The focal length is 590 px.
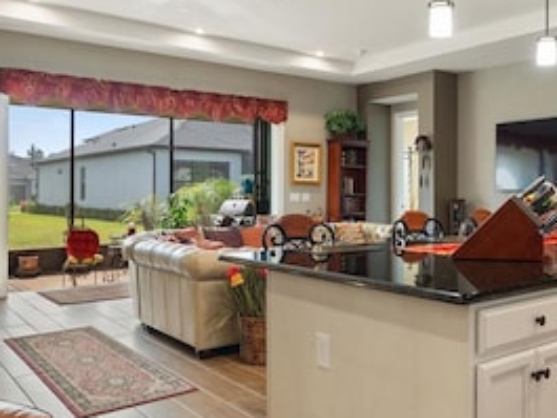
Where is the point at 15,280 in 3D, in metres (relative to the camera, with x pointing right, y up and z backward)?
(-3.30, -0.91, -8.34)

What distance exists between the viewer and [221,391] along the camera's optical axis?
3.67 metres

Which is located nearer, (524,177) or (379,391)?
(379,391)

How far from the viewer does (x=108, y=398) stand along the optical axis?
361cm

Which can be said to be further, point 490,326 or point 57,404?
point 57,404

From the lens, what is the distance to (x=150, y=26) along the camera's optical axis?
7.39 metres

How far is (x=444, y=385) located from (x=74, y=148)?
312 inches

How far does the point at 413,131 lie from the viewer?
10000mm

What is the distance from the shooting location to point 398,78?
8.96 meters

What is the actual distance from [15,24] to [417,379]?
21.3 ft

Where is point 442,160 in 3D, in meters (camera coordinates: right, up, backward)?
(2.50, 0.73, -8.48)

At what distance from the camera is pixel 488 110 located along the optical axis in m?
8.09

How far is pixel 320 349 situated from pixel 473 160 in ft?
22.6

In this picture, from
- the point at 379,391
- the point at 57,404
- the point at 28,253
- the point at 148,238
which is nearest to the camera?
the point at 379,391

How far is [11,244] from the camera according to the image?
8.73 metres

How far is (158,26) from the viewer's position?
7414mm

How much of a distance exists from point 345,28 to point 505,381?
20.2 feet

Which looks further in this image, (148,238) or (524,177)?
(524,177)

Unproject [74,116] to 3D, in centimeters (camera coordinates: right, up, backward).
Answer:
(-275, 131, -874)

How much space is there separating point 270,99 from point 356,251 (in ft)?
20.5

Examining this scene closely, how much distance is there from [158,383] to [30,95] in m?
4.58

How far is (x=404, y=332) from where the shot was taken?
1.83 metres

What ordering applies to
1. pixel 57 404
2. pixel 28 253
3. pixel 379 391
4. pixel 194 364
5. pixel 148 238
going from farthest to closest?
pixel 28 253
pixel 148 238
pixel 194 364
pixel 57 404
pixel 379 391
